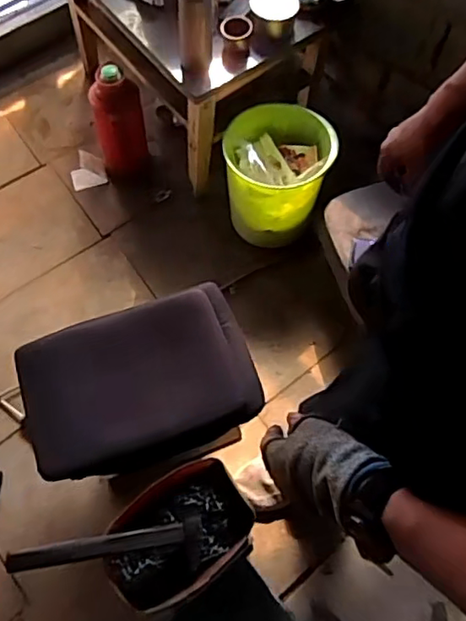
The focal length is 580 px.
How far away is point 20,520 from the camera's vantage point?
1.240m

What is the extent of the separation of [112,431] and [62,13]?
133.4 cm

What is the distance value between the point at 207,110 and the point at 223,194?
1.028ft

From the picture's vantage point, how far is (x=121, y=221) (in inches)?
59.38

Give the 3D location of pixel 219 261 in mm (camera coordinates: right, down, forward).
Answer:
(-37, -135, 1468)

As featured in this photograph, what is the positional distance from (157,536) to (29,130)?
121.4 cm

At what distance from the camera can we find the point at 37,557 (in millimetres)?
764

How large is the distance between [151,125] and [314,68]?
0.479 metres

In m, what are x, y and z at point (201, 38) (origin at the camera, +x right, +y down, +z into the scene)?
(-0.062, -0.531, 1.065)

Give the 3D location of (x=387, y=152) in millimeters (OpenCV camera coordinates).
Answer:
(181, -191, 670)

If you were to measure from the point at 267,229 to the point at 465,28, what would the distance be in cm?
58.9

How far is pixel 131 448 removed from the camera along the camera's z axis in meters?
0.954

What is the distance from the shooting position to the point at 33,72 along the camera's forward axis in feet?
5.482

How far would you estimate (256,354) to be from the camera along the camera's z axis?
1.381m

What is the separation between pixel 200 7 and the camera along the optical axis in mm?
1000

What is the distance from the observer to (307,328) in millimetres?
1389

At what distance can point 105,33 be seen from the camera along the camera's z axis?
1379 millimetres
